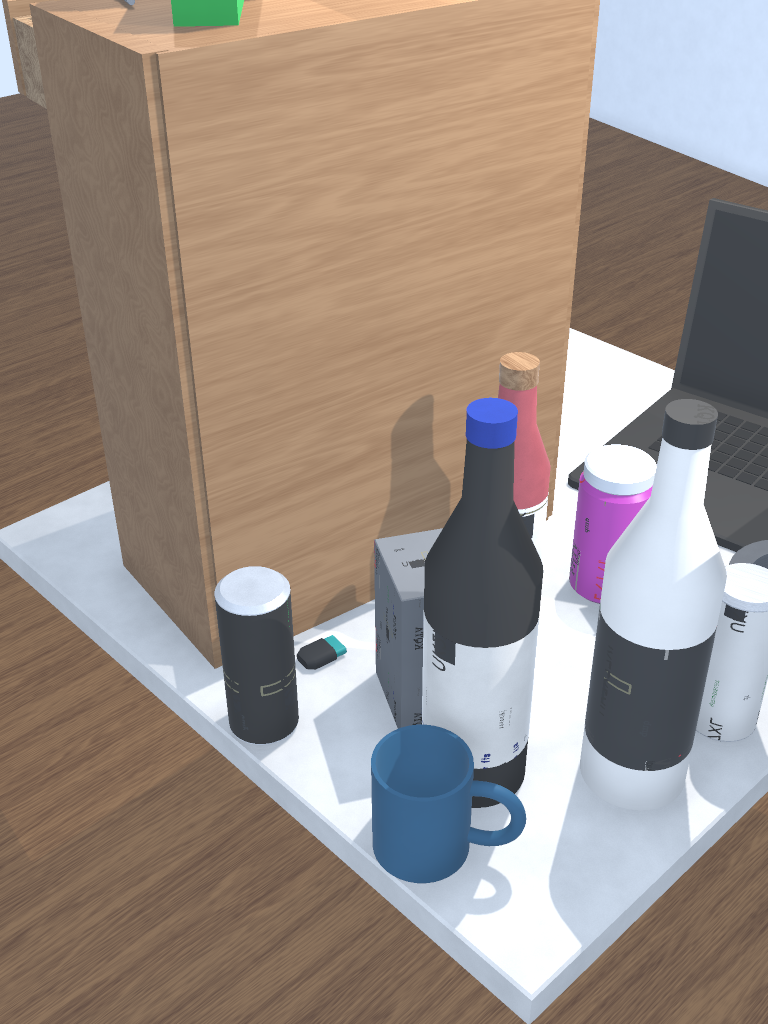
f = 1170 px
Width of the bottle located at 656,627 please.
about 7.3 centimetres
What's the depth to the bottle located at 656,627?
about 73.2 centimetres
